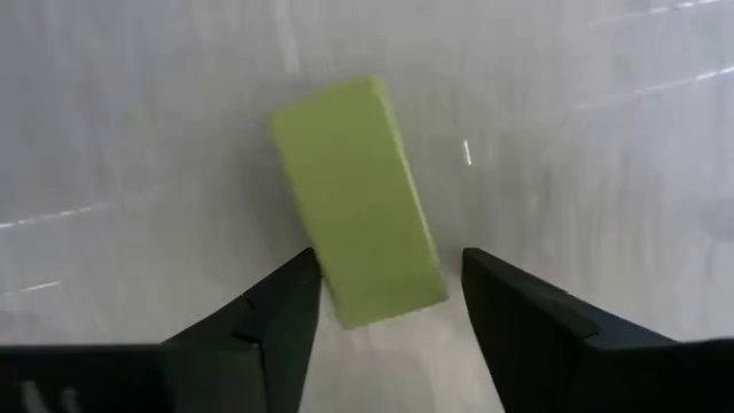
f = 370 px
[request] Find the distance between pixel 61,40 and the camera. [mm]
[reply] ~99 millimetres
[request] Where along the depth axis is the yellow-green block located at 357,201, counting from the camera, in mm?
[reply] ~93 millimetres
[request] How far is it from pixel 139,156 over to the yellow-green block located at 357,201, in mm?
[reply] ~65 millimetres
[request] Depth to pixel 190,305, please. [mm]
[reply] ~114 millimetres
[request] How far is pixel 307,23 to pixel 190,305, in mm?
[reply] ~89 millimetres
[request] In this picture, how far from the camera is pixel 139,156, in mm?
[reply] ~105 millimetres
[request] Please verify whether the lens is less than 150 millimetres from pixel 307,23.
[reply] Yes
